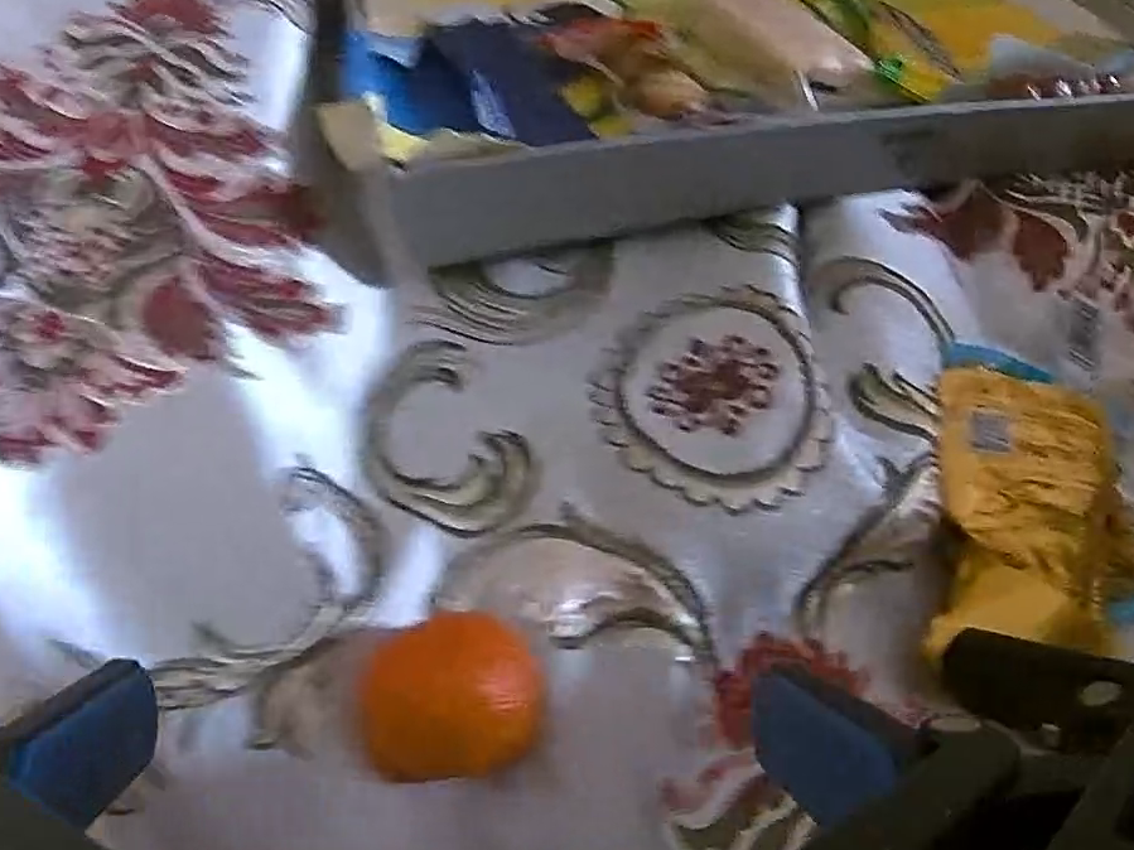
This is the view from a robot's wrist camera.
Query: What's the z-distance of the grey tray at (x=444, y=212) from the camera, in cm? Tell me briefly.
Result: 27.4 cm from the camera.
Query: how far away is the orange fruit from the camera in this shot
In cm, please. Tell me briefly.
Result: 18.6 cm from the camera.
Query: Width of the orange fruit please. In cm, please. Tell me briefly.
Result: About 4.0 cm.
